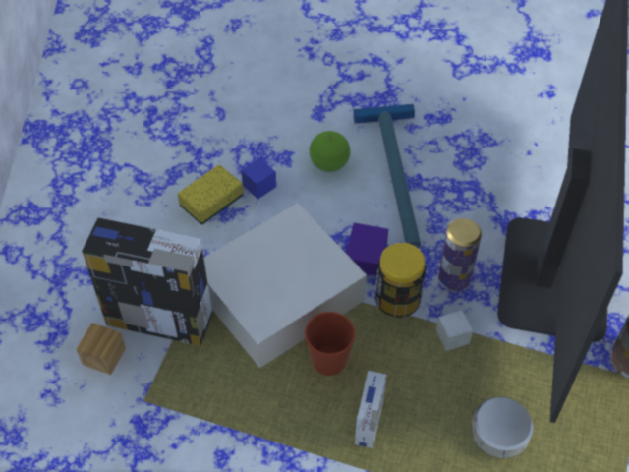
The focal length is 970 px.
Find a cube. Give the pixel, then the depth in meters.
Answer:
[454,330], 1.470 meters

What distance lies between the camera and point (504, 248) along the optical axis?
1.606 metres

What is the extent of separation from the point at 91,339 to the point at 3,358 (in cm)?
15.3

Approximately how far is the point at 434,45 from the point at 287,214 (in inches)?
22.02

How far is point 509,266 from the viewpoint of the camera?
5.172 ft

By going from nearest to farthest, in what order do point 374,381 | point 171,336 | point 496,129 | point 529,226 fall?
point 374,381, point 171,336, point 529,226, point 496,129

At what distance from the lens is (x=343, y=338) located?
1466 mm

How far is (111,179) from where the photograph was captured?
170.0 cm

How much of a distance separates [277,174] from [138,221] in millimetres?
257

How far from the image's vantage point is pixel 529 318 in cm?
151.8

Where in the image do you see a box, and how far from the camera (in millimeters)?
(370, 409), 1338 millimeters

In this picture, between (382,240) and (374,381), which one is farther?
(382,240)

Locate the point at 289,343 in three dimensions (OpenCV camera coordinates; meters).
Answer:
(-0.038, 0.165, 1.483)

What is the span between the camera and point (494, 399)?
140.6 centimetres

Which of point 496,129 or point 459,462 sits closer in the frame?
point 459,462

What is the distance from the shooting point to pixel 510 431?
4.515ft

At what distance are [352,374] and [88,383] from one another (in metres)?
0.398

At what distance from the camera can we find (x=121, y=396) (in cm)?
144.8

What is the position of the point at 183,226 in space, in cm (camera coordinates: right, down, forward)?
(-22.2, -1.6, 163.8)
